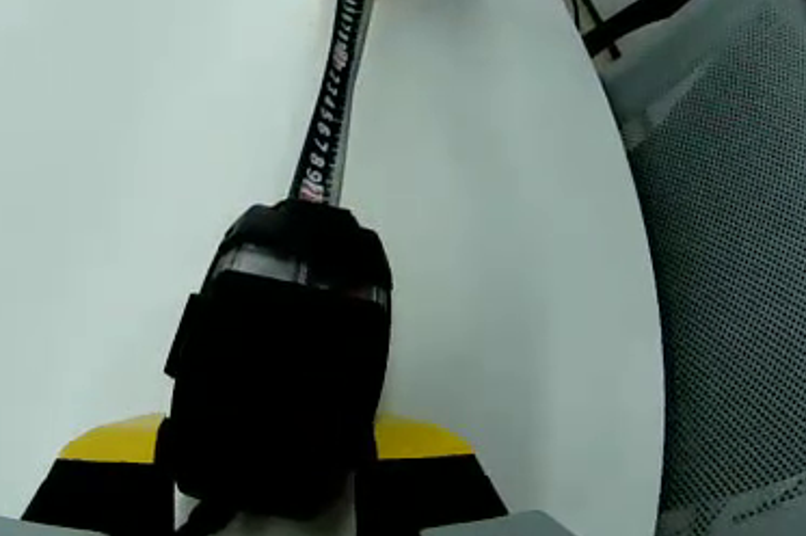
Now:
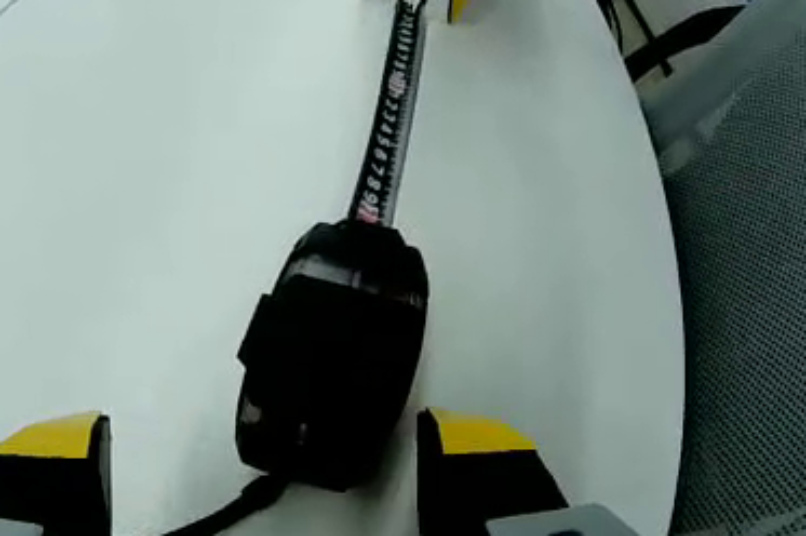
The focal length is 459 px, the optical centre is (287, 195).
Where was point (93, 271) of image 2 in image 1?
[11, 269]
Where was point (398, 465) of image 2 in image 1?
hidden
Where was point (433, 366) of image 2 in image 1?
[398, 369]
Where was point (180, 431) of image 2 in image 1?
hidden
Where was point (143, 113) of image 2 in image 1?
[65, 94]
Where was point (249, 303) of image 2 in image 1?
[179, 304]
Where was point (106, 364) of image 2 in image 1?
[29, 374]
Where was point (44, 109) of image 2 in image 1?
out of view
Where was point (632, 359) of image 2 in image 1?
[604, 344]
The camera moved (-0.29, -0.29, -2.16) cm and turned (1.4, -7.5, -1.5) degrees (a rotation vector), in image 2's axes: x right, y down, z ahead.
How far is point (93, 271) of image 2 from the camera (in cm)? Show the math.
Same point in image 1: (11, 269)
Lens distortion: too large to triangulate
Depth ≈ 20.2 cm
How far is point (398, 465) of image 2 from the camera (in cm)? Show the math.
Same point in image 1: hidden, so can't triangulate
Depth ≈ 15.3 cm
